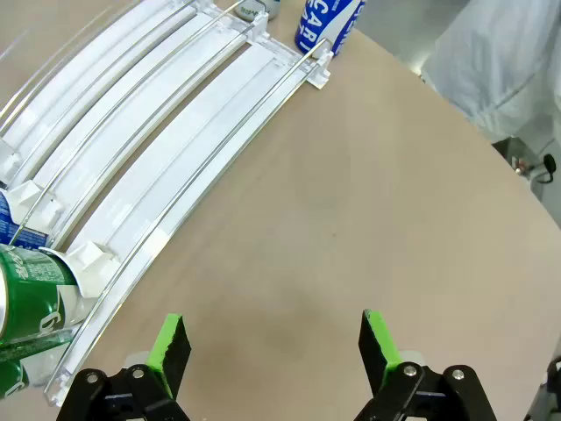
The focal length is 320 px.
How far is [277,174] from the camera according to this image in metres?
0.271

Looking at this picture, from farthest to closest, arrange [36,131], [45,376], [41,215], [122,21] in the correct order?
[122,21]
[36,131]
[41,215]
[45,376]

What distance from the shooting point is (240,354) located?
236mm

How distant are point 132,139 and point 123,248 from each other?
94 mm

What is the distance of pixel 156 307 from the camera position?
232 millimetres

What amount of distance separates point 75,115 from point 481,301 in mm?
448

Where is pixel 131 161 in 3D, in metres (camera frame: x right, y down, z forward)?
(-0.128, -0.048, 0.247)

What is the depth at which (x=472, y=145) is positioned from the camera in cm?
32.2

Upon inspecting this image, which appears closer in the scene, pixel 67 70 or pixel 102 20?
pixel 67 70

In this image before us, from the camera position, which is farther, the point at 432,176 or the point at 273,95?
the point at 432,176

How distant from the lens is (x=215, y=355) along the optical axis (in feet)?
0.761

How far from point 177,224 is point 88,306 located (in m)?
0.095

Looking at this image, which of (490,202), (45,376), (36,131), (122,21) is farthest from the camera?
(490,202)

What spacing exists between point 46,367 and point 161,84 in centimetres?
25.5

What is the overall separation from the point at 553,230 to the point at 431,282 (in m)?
0.250

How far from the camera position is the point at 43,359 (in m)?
0.154

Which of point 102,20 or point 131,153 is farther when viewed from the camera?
point 102,20

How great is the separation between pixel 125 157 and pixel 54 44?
0.645ft

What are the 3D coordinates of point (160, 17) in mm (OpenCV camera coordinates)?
(-130, -217, 279)

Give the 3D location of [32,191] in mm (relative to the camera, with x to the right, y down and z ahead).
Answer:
(-191, -20, 191)

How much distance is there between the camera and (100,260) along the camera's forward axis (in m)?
0.210

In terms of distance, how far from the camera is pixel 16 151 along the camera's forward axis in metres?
0.226

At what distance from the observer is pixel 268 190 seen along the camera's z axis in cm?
26.7
